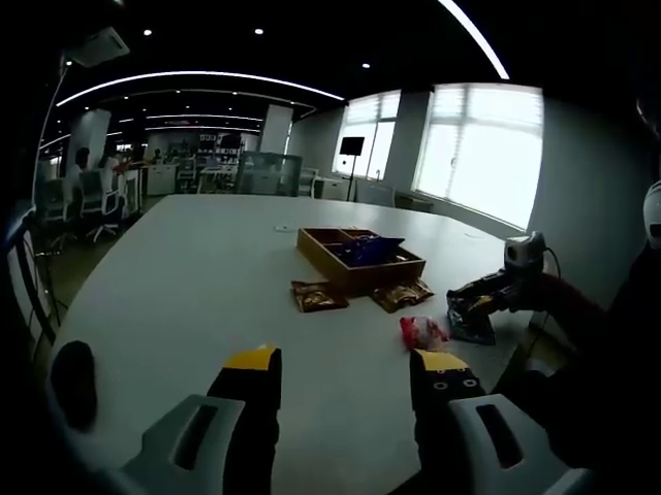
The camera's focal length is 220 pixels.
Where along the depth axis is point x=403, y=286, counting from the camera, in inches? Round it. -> 15
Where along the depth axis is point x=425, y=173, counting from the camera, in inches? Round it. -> 108
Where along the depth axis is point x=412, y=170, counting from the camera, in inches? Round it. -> 113
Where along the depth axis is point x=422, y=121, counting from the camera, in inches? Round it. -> 102
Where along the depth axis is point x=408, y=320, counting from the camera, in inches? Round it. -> 11
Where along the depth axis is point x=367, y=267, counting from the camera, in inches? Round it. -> 14
